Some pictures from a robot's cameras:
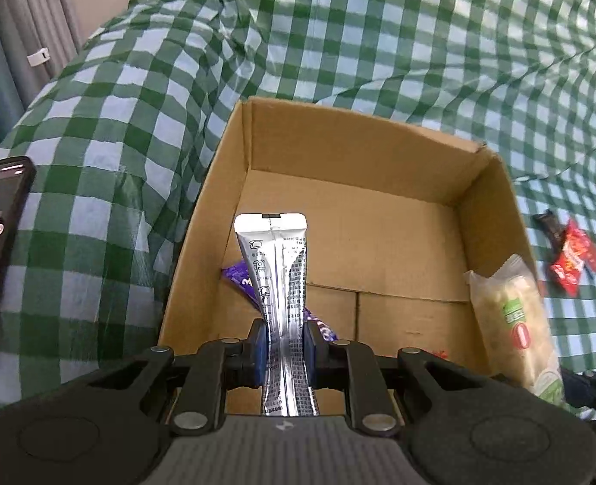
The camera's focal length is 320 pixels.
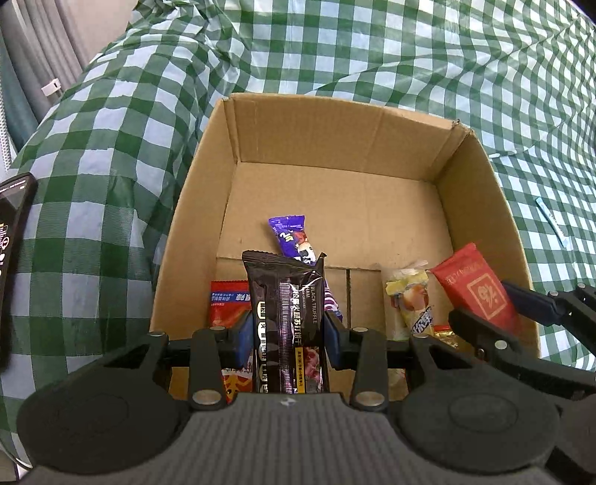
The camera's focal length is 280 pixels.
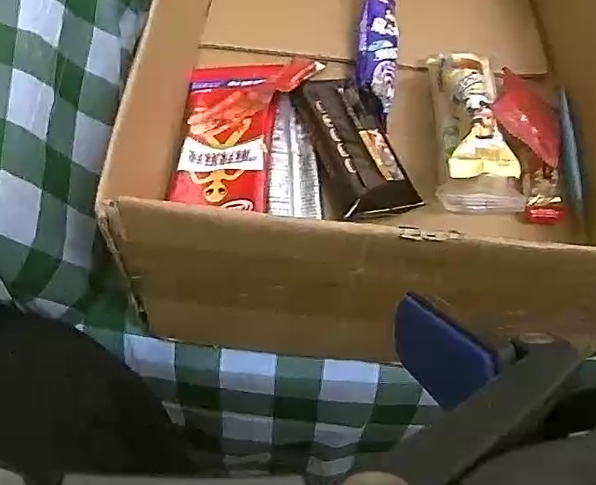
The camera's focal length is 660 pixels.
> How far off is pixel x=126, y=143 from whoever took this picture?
11.7 inches.
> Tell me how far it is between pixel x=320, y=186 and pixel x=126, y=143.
5.3 inches.
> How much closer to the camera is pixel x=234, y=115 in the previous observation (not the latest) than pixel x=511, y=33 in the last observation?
8.2 inches.
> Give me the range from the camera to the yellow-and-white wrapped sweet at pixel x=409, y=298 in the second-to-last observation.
8.3 inches.
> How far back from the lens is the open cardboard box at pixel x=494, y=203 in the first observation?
11.4 inches.
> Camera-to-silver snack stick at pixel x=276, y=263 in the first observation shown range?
5.8 inches.
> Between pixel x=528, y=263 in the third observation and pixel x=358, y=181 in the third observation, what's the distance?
5.0 inches.
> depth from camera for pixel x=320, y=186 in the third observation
15.5 inches.
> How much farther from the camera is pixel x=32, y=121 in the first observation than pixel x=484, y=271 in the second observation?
1.9 inches.
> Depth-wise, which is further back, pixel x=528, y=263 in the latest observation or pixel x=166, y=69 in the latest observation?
Pixel x=166, y=69 in the latest observation.
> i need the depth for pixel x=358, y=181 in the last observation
14.7 inches.
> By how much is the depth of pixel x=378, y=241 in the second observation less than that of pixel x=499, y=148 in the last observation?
2.0 inches.
